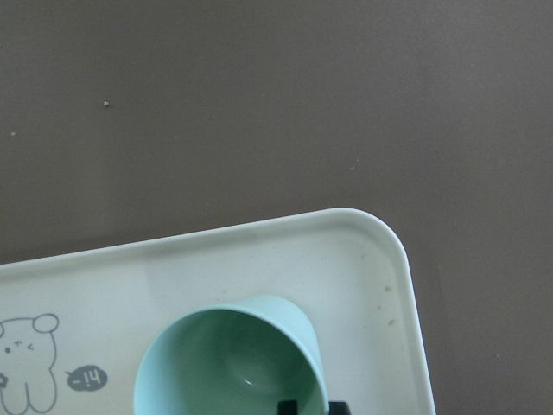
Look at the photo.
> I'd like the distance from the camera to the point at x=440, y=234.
approx. 0.218 metres
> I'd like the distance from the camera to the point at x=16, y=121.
approx. 0.266 metres
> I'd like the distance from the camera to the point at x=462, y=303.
approx. 0.215 metres
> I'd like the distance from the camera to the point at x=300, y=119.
approx. 0.233 metres
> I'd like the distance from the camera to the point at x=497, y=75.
approx. 0.215 metres
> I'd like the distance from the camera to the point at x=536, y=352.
approx. 0.208 metres
